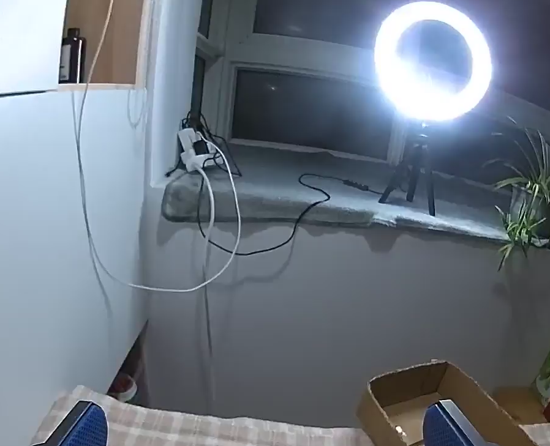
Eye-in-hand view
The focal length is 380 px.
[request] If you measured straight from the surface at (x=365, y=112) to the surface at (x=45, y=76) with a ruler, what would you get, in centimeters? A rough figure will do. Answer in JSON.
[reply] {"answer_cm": 128}
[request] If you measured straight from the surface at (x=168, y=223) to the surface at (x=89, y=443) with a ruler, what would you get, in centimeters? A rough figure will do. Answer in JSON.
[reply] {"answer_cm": 71}
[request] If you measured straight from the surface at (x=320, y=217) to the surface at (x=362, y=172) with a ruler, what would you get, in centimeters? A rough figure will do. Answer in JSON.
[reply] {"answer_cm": 48}
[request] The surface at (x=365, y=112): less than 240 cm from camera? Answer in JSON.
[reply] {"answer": true}
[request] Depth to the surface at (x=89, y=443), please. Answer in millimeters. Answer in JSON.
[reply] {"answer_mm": 79}
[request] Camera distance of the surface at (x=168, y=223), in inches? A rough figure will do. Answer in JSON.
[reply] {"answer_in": 30}
